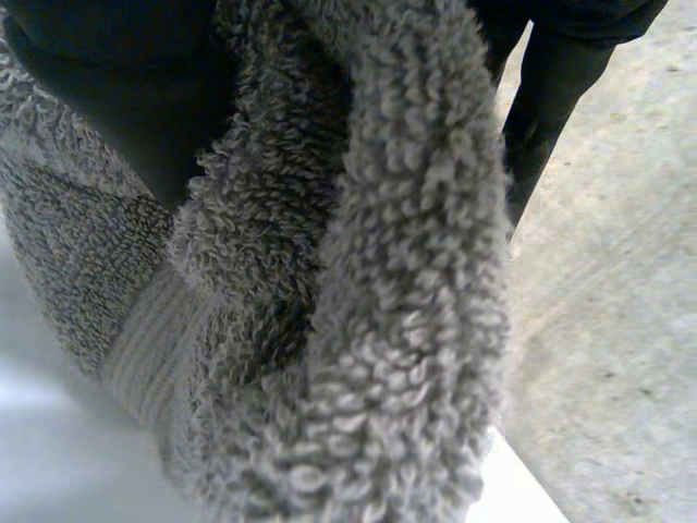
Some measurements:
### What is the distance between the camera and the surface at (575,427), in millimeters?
About 520 mm from the camera.

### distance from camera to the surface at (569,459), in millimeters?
Close to 515 mm.

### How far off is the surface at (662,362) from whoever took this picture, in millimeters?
Somewhere near 491 mm.

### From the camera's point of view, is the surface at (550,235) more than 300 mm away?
yes

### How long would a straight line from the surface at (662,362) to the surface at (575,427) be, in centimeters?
It's about 12.5 cm.

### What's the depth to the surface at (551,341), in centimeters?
Its depth is about 55.7 cm.

